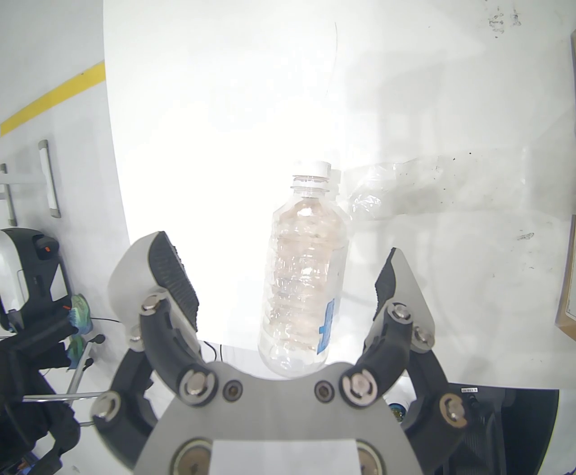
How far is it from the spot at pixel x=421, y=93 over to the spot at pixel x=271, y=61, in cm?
13.2
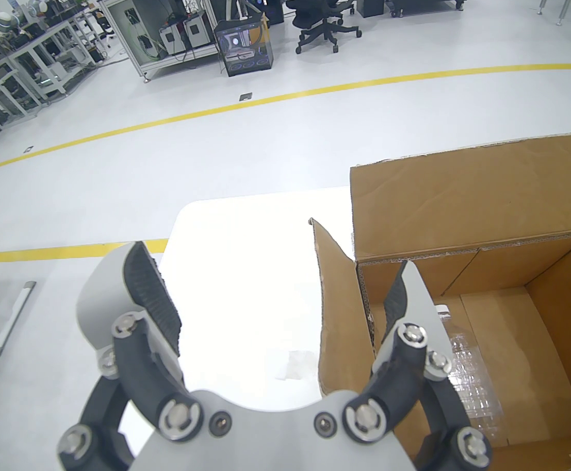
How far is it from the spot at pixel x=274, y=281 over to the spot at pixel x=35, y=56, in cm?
511.3
